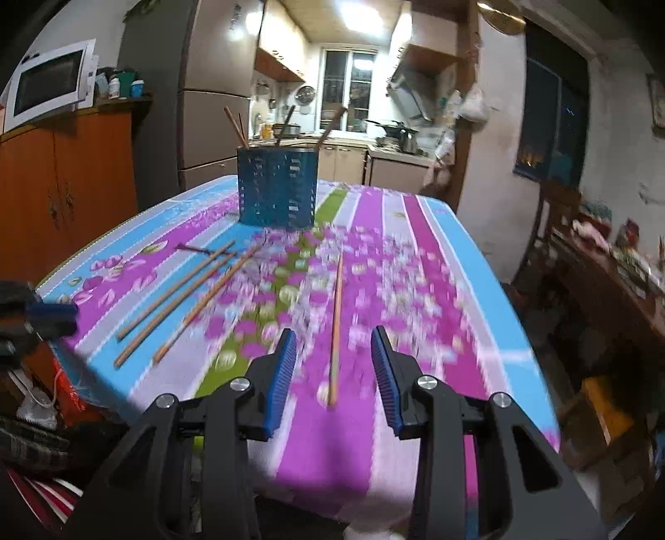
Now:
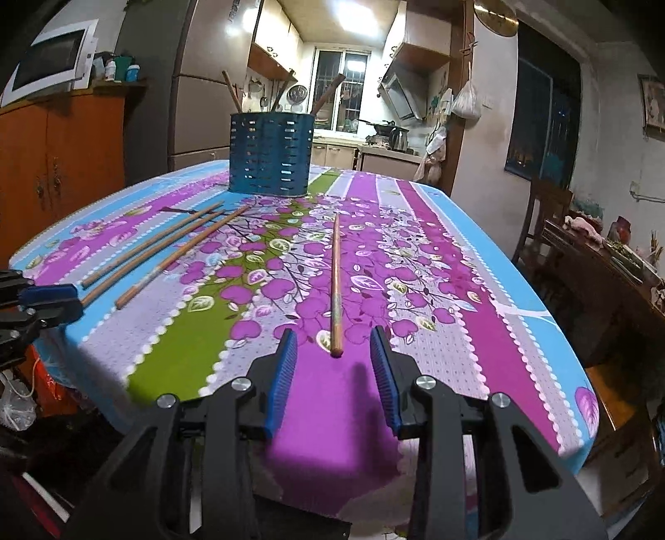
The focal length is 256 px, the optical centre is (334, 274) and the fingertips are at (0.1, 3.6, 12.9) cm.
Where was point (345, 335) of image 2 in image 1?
[340, 390]
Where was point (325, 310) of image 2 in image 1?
[325, 367]
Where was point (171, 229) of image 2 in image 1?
[189, 275]
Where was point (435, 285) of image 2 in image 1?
[423, 334]
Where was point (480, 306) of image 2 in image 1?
[462, 357]
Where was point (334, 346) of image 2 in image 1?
[330, 400]
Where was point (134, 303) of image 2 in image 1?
[168, 360]
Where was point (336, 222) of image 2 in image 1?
[340, 265]
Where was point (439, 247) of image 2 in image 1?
[435, 286]
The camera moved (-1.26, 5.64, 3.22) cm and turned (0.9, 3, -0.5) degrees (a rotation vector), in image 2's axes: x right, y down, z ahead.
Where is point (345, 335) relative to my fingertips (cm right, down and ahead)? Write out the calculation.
Match in image 1: (340, 390)
Lens distortion: too large to triangulate
Estimated depth ≈ 15.3 cm
Right of the camera = (x − centre x) × depth ÷ focal length = (345 − 334) × 15.3 ÷ 256 = 0.7 cm
Down from the camera = (y − centre y) × depth ÷ focal length = (335 − 274) × 15.3 ÷ 256 = 3.6 cm
From the fingertips = (right, down, depth) − fingertips = (0.7, 3.6, 15.3) − (0.1, 3.6, 12.9) = (0.6, 0.0, 2.4) cm
Between the fingers? no
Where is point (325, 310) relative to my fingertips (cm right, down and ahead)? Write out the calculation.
Match in image 1: (325, 367)
Lens distortion: small
Without the rotation = (325, 367) rotated by (-0.9, -3, 0.5) degrees = (311, 372)
Disparity in y = 372 − 310 = 62 px
Pixels from centre = 372 − 274 = 98 px
Depth = (focal length × move down − pixels from centre × move ahead) ÷ disparity = (256 × 5.64 − 98 × 3.22) ÷ 62 = (1443.84 − 315.56) ÷ 62 = 1128.28 ÷ 62 = 18.2 cm
Right of the camera = (x − centre x) × depth ÷ focal length = (325 − 334) × 18.2 ÷ 256 = -0.6 cm
Down from the camera = (y − centre y) × depth ÷ focal length = (310 − 274) × 18.2 ÷ 256 = 2.6 cm
From the fingertips = (right, down, depth) − fingertips = (-0.6, 2.6, 18.2) − (0.1, 3.6, 12.9) = (-0.7, -1.0, 5.3) cm
Between the fingers? no
